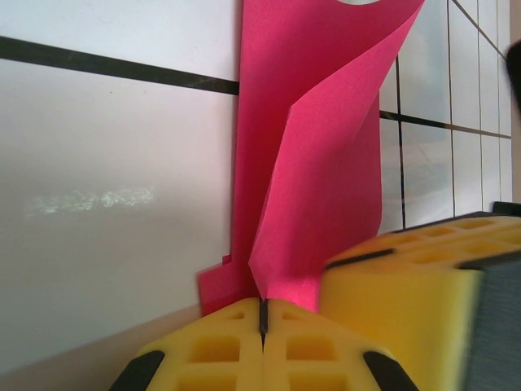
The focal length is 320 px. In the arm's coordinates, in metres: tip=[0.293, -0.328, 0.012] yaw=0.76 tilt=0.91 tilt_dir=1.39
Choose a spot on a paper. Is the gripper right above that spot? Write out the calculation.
Paper: at (317, 57)
Where the gripper would land: (249, 310)
Error right in the picture ≈ 0.030 m
Error up in the picture ≈ 0.086 m
Picture right, in the arm's axes = (cos(yaw), sin(yaw)) = (cos(0.76), sin(0.76)) = (0.725, 0.689)
Picture up, in the arm's axes = (-sin(yaw), cos(yaw)) = (-0.689, 0.725)
Move = error right · picture right + error up · picture up = 0.030 · (0.725, 0.689) + 0.086 · (-0.689, 0.725) = (-0.038, 0.083) m
New position = tip + move = (0.293, -0.328) + (-0.038, 0.083) = (0.255, -0.245) m
Length of the move = √((-0.038)² + 0.083²) = 0.091 m
Lined up (within 0.02 m)? 0.091 ≥ 0.02, so no
